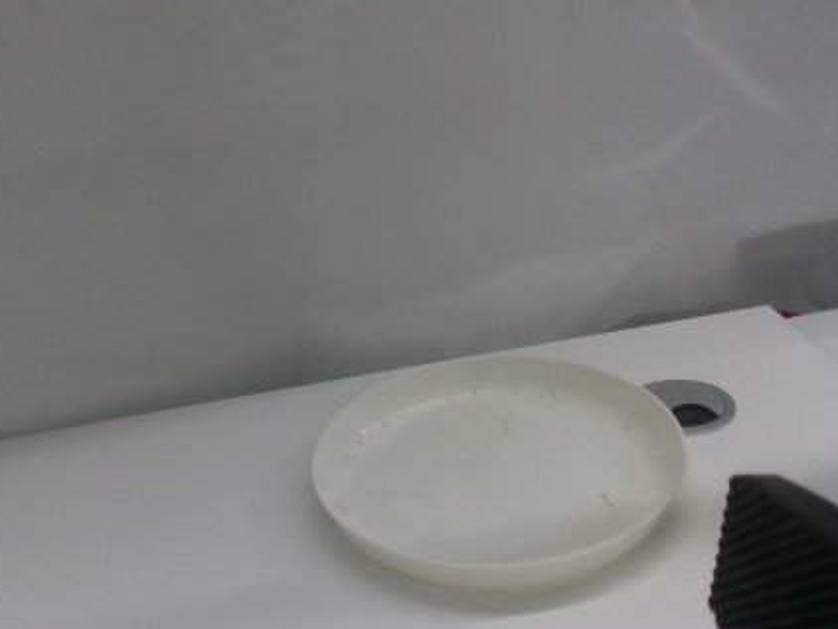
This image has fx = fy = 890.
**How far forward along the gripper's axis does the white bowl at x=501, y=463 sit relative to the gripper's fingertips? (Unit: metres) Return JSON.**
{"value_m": 0.304}

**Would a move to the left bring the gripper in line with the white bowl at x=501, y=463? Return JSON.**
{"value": false}

